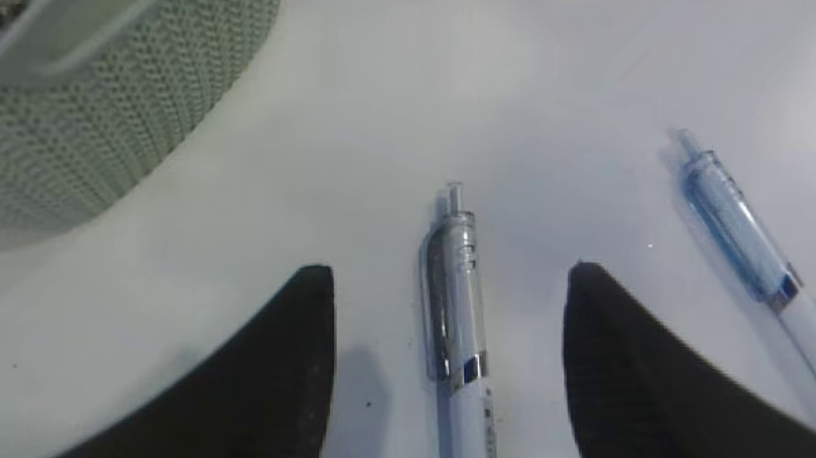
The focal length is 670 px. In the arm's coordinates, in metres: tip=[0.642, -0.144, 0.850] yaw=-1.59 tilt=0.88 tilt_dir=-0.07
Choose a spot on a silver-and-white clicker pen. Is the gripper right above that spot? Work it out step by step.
Silver-and-white clicker pen: at (457, 347)
Spot straight below the gripper: (428, 384)
Gap right in the picture ≈ 0.008 m
Gap up in the picture ≈ 0.008 m
Picture right, in the arm's axes = (cos(yaw), sin(yaw)) = (cos(-1.59), sin(-1.59)) = (-0.019, -1.000)
Picture up, in the arm's axes = (-sin(yaw), cos(yaw)) = (1.000, -0.019)
Move = gap right × picture right + gap up × picture up = 0.008 × (-0.019, -1.000) + 0.008 × (1.000, -0.019) = (0.008, -0.008) m
Goal = tip + move = (0.642, -0.144) + (0.008, -0.008) = (0.650, -0.152) m
Length of the move = √(0.008² + (-0.008)²) = 0.011 m
Lined up (within 0.02 m)? 0.011 < 0.02, so yes
